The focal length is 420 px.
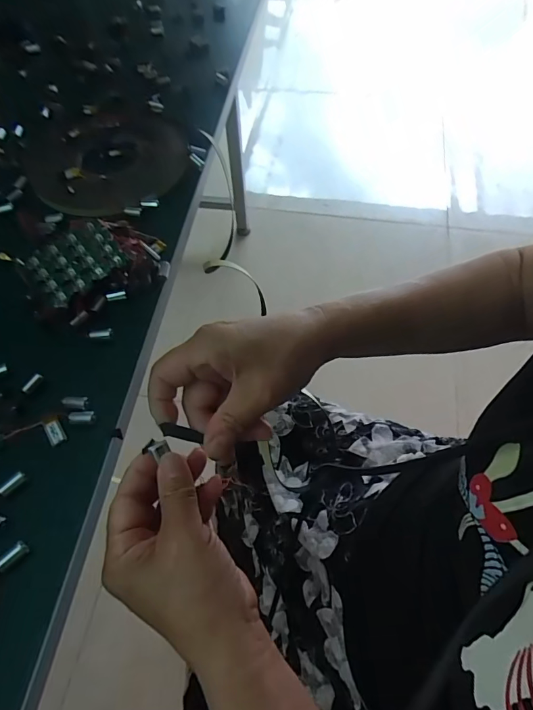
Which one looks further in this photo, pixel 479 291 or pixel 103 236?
pixel 103 236

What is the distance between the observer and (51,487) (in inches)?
12.96

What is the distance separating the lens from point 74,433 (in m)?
0.347

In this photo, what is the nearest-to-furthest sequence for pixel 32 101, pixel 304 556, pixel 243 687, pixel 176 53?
pixel 243 687 → pixel 304 556 → pixel 32 101 → pixel 176 53

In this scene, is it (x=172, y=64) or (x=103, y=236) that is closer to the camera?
(x=103, y=236)

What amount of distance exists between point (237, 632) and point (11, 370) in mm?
298

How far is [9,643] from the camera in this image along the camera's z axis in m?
0.280

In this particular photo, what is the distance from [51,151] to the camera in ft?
1.729

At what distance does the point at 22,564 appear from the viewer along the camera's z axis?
0.299m

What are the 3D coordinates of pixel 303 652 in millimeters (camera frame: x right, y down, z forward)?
(37, 298, 423)

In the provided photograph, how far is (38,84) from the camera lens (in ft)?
2.008

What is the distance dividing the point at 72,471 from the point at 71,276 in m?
0.176

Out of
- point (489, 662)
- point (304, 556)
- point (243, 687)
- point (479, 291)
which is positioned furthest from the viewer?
point (304, 556)

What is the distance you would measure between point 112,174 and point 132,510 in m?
0.410

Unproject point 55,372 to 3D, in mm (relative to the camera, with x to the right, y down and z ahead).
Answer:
(-194, 16, 387)

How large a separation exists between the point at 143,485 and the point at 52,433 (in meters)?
0.138

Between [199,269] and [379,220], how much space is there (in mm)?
631

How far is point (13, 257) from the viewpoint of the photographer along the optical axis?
0.438 m

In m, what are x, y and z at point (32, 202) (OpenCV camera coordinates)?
(-0.268, -0.174, 0.482)

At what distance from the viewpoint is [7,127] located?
56.0 centimetres

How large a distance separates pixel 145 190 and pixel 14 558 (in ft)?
1.273

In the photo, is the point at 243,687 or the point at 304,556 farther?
the point at 304,556

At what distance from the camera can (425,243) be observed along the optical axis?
1444 millimetres
